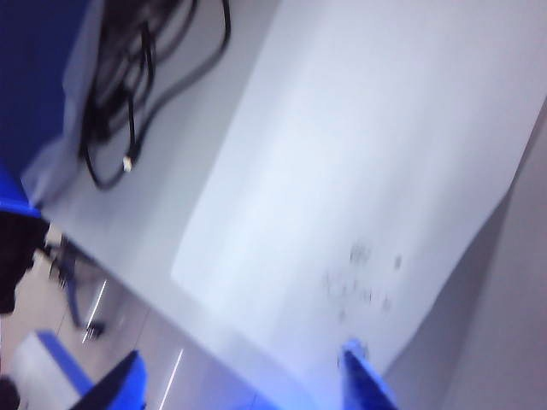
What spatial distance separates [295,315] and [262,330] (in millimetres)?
27

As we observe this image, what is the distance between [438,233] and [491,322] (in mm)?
46

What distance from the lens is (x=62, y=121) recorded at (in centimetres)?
44.8

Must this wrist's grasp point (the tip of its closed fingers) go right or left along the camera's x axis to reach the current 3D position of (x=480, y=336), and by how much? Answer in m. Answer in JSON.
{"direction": "right", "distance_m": 0.099}

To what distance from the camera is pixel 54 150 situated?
0.441 meters

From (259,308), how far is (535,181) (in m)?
0.170

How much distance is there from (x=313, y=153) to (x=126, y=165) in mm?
222

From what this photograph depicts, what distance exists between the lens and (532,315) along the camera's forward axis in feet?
0.540

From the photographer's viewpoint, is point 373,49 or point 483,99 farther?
point 373,49

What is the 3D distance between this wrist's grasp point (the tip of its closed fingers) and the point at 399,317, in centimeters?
12.6

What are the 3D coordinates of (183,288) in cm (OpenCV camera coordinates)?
(-7.5, 6.6, 30.5)

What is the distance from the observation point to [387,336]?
0.655 feet

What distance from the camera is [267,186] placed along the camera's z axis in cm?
27.6

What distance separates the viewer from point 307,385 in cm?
22.1

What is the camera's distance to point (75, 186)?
1.511 ft

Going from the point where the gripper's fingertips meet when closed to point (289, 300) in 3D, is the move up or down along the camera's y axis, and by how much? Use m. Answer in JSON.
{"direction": "down", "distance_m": 0.023}

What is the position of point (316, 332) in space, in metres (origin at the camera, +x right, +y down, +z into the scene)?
(0.022, 0.075, 0.225)

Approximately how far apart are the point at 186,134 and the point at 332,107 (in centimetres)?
15.1

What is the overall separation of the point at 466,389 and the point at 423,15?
0.668 ft

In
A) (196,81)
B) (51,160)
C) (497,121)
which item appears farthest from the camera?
(51,160)

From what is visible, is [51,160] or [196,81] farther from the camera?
[51,160]

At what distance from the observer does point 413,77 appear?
0.743 feet

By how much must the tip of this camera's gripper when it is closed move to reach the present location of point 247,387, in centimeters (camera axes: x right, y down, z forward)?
(-1.1, 7.9, 15.1)

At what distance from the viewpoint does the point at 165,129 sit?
1.227 feet

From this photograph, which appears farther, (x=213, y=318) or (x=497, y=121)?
(x=213, y=318)

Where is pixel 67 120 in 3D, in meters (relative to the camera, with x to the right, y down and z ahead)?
(-0.241, -0.095, 0.446)

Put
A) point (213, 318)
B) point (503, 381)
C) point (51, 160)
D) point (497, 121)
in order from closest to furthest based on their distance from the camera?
point (503, 381)
point (497, 121)
point (213, 318)
point (51, 160)
